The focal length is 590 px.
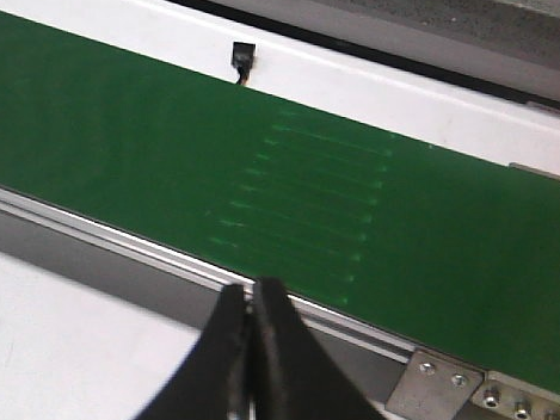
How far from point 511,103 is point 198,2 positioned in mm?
322

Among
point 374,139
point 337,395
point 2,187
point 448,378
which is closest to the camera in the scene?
point 337,395

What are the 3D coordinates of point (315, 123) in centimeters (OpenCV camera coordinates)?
(2.4, -5.8, 39.1)

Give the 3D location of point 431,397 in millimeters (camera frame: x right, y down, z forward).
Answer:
(78, 96, 318)

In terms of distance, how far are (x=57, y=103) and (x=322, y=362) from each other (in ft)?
1.117

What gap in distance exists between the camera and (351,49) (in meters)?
0.571

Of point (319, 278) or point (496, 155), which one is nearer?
point (319, 278)

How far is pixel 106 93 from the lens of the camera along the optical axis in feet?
1.269

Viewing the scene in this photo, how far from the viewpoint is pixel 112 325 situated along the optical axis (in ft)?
1.177

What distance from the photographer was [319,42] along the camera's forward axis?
577 mm

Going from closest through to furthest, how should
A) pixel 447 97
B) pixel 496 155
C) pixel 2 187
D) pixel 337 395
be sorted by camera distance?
pixel 337 395 → pixel 2 187 → pixel 496 155 → pixel 447 97

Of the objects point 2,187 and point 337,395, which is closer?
point 337,395

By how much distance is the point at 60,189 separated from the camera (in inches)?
13.00

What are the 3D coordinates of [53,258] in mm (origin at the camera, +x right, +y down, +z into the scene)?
(-140, 30, 361)

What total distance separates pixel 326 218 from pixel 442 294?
0.073 m

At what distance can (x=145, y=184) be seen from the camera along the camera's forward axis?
1.113 ft

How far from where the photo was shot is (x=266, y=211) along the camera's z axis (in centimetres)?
33.8

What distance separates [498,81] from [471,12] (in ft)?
0.283

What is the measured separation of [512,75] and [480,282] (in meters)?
0.283

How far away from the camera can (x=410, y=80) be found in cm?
55.1

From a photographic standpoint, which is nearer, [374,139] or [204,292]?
[204,292]

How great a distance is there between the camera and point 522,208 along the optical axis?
36.3 cm

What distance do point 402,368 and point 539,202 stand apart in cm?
13.9
